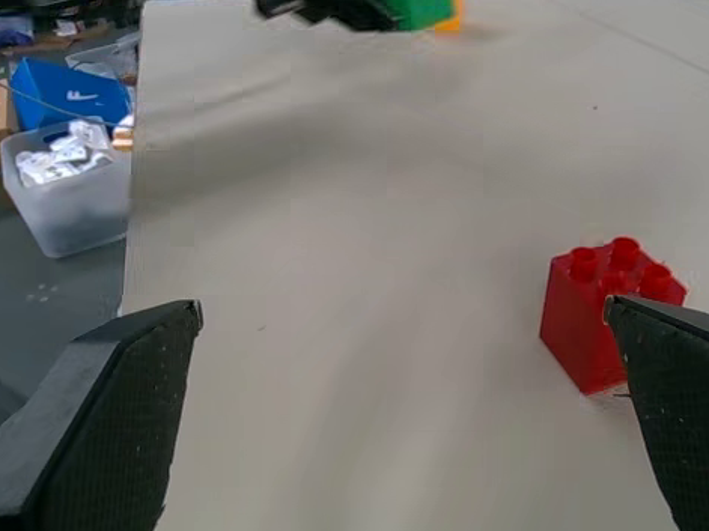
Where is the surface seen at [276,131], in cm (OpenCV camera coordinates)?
(-4.9, -8.4, 37.6)

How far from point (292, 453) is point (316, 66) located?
0.335 metres

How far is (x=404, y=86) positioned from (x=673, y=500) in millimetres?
368

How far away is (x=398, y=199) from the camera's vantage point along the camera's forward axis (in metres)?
0.304

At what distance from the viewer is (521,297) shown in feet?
0.777

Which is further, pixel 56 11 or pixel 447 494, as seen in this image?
pixel 56 11

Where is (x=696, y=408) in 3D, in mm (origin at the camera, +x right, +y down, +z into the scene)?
(44, 19, 75)

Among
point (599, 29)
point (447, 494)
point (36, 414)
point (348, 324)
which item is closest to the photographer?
point (36, 414)

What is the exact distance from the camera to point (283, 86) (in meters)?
0.430

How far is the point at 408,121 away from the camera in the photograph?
37.1 centimetres

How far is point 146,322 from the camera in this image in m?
0.085

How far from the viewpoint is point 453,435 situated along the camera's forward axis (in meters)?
0.190

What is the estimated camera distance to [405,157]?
0.338 m

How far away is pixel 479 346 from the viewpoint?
0.219m

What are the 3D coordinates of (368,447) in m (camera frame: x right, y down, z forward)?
(0.004, 0.058, 0.191)

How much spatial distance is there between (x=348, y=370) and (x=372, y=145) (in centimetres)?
17.3

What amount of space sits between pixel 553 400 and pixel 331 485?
78 mm

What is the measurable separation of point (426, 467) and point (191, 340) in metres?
0.109

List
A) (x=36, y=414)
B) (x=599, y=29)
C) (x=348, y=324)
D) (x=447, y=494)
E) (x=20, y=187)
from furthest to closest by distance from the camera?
(x=20, y=187)
(x=599, y=29)
(x=348, y=324)
(x=447, y=494)
(x=36, y=414)

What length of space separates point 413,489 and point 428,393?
0.121 feet

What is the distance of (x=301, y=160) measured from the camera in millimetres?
346

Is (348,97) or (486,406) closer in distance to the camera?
(486,406)

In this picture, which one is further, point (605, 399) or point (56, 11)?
point (56, 11)
